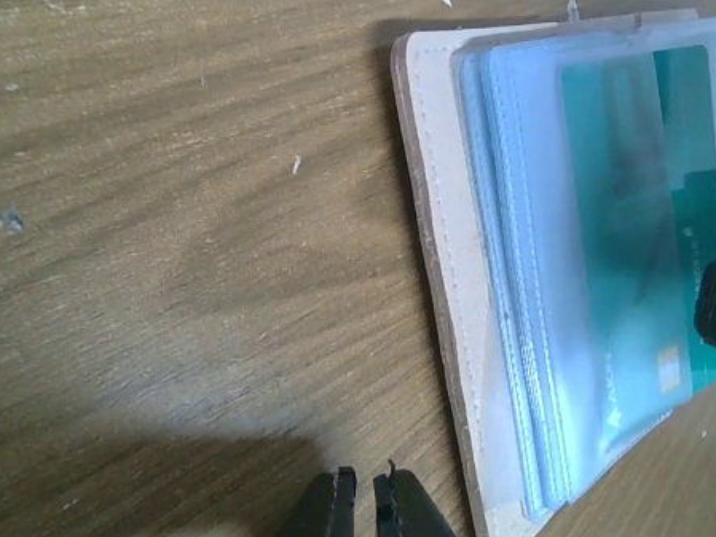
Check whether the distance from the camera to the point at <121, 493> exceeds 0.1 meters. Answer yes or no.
No
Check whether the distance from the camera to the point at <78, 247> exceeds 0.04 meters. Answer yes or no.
Yes
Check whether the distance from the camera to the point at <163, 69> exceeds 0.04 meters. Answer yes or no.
Yes
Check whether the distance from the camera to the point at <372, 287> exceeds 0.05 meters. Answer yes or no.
Yes
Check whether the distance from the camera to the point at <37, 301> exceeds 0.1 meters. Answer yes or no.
No
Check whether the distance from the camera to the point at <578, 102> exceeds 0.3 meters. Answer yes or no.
No
